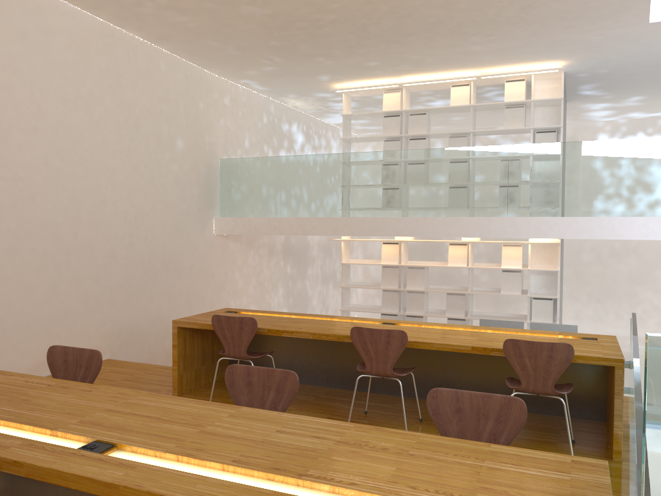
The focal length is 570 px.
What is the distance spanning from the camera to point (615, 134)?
10.4 m

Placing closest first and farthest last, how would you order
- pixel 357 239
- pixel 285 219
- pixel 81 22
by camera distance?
pixel 81 22 → pixel 285 219 → pixel 357 239

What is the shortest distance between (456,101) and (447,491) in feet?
21.3

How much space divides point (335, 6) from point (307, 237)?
5166 mm

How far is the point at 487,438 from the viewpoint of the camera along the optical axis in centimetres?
224

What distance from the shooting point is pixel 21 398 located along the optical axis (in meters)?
2.46

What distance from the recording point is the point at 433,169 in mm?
6408

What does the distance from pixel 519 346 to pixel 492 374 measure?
3.28 feet

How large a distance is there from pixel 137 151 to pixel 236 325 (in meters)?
2.89

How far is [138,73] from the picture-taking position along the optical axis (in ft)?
20.0

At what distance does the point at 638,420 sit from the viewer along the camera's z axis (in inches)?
68.1

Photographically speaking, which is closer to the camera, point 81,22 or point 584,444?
point 584,444

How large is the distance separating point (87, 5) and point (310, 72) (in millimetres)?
2784

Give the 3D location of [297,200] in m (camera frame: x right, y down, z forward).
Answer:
(-0.41, -0.59, 7.08)

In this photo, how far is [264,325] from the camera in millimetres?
4308

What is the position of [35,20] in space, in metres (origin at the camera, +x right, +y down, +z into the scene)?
(-2.54, -1.96, 4.94)

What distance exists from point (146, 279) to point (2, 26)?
2.78m

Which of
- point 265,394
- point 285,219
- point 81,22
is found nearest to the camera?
point 265,394

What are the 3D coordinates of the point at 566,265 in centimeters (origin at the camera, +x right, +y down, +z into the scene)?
(443, 33, 1075)

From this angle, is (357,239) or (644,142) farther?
(357,239)

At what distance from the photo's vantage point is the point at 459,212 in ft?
20.7

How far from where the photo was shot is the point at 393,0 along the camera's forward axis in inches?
204

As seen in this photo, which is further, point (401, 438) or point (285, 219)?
point (285, 219)
